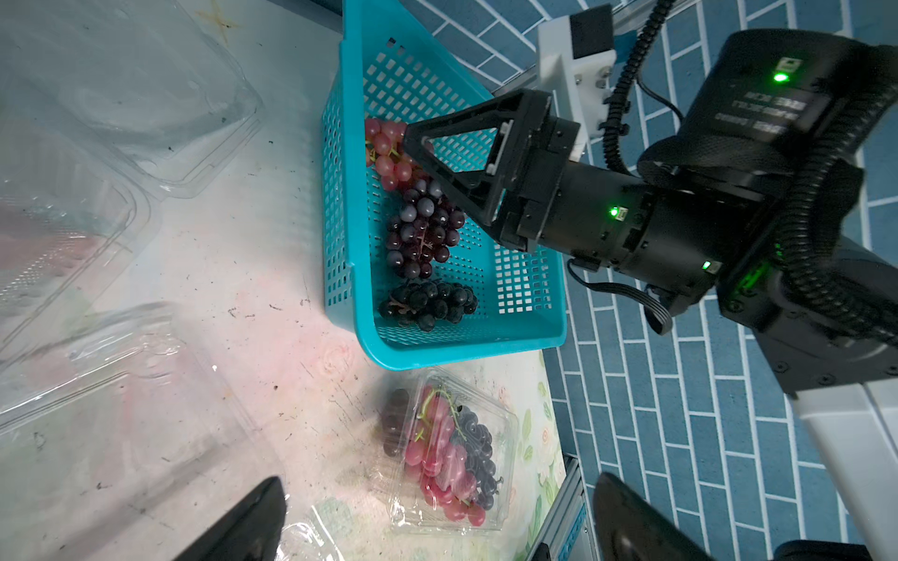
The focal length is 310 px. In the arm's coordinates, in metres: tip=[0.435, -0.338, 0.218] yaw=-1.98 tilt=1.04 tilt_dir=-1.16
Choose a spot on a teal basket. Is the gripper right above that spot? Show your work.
Teal basket: pixel (465, 348)
Going straight down, the gripper lands at: (226, 419)
Error right in the image: about 0.140 m
Error up in the image: about 0.047 m
Image right, in the arm's axes = (cos(yaw), sin(yaw)) = (cos(-1.98), sin(-1.98)) = (-0.398, -0.917)
Image up, in the arm's axes = (-sin(yaw), cos(yaw)) = (0.917, -0.398)
Move = error right * image right + error up * image up = 0.140 * (-0.398, -0.917) + 0.047 * (0.917, -0.398) = (-0.013, -0.147) m
Goal = tip + move = (0.435, -0.338) + (-0.013, -0.147) = (0.422, -0.485) m
Distance to move = sqrt((-0.013)^2 + (-0.147)^2) = 0.148 m
Lined up (within 0.02 m)? 0.148 >= 0.02, so no
